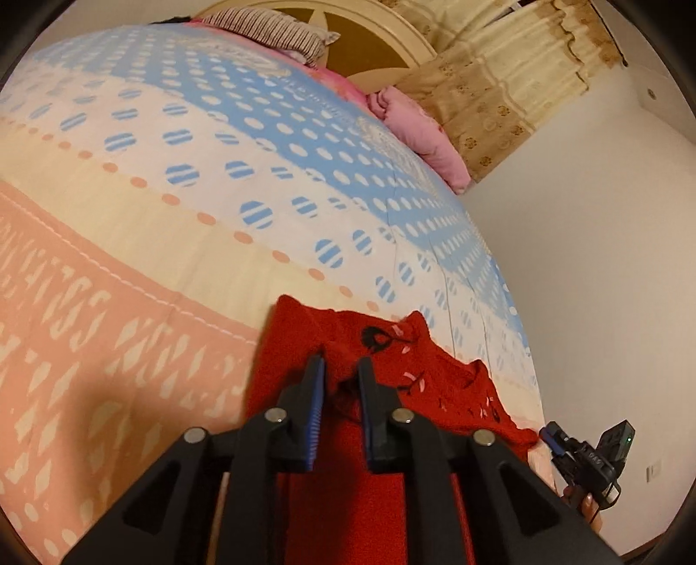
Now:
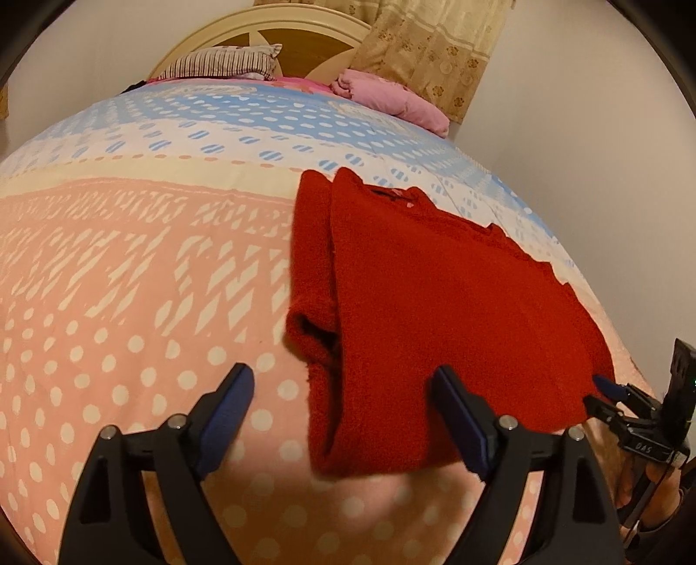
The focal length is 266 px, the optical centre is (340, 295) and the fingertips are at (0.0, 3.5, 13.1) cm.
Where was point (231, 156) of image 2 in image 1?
[201, 201]
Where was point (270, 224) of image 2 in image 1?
[216, 389]
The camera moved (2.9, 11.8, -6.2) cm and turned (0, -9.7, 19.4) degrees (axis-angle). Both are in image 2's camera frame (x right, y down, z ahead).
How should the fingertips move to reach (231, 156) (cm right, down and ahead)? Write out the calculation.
In image 1: (201, 201)
Lens distortion: too large to triangulate
Estimated depth ≈ 24.9 cm
Right of the camera ≈ -12.1 cm
Down from the camera ≈ -15.6 cm
From the fingertips = (right, down, depth) - fingertips = (-12.1, -15.6, 24.9) - (0.0, 3.5, 13.1) = (-12.1, -19.1, 11.8) cm
Between the fingers? no
